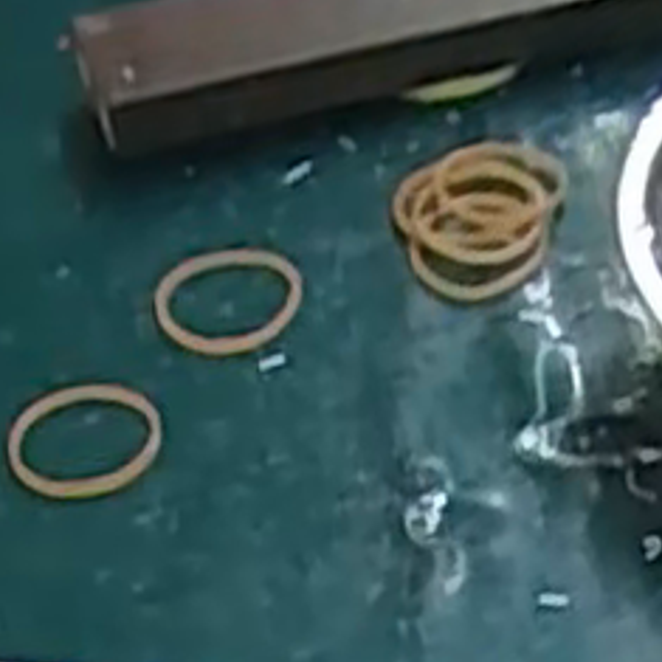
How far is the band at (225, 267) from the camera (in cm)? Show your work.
Opposite edges: (151, 303), (303, 303)
Actual size ~ 3.1 cm
Size in the image = 303 - 151 = 152 px
Focal length ~ 1940 px
Depth = focal length * actual size / size in the image = 1940 * 3.1 / 152 = 39.6 cm
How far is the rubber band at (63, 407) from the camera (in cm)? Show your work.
Opposite edges: (4, 443), (162, 443)
Actual size ~ 3.1 cm
Size in the image = 162 - 4 = 158 px
Depth = focal length * actual size / size in the image = 1940 * 3.1 / 158 = 38.1 cm
